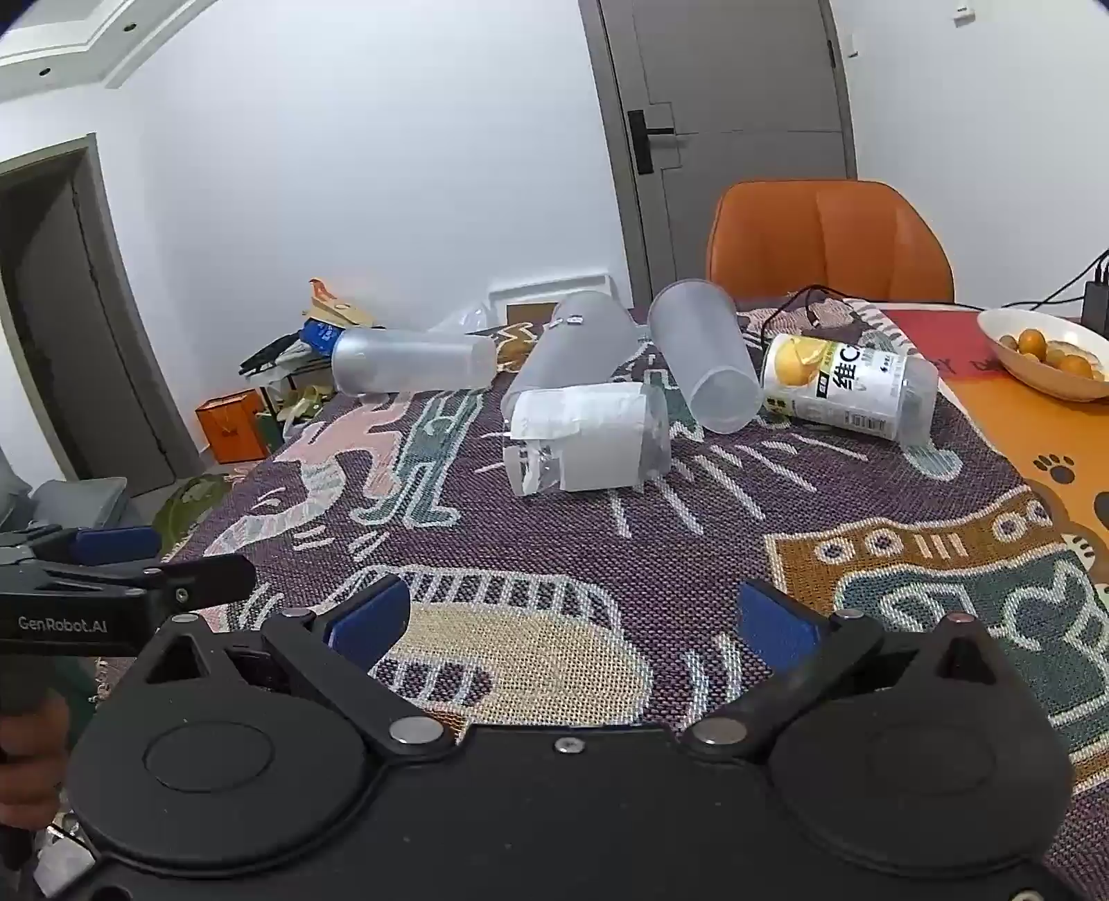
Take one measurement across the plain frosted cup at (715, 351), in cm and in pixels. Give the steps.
Actual size ≈ 6.3 cm
Opposite edges: (671, 374), (743, 338)
Apparent size = √((743 - 671)² + (374 - 338)²) = 80 px
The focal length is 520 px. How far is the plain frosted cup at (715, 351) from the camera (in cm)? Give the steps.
Depth = focal length × actual size / apparent size = 520 × 6.3 / 80 = 41.0 cm
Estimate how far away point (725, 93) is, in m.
1.371
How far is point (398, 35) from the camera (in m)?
1.353
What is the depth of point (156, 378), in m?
2.029
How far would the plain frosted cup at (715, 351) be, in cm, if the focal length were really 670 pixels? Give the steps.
Depth = focal length × actual size / apparent size = 670 × 6.3 / 80 = 52.8 cm
